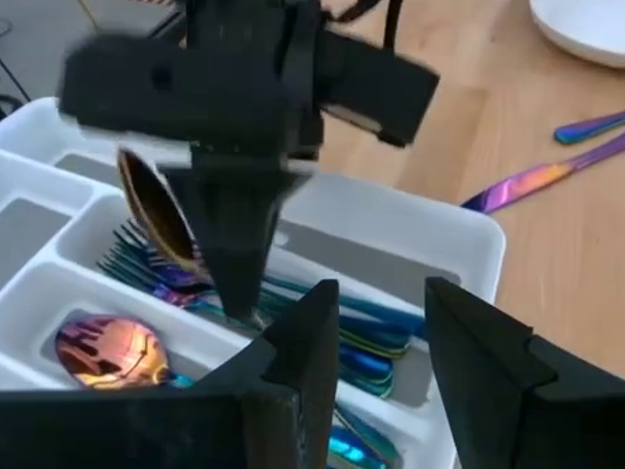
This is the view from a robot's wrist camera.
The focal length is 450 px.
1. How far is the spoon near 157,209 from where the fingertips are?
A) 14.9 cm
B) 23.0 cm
A)
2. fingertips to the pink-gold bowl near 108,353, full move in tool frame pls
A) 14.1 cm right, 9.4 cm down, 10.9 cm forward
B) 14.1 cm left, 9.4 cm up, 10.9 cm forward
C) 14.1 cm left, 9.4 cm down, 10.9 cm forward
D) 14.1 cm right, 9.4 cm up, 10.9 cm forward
C)
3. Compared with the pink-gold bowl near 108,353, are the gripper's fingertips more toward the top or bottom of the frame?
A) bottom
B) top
B)
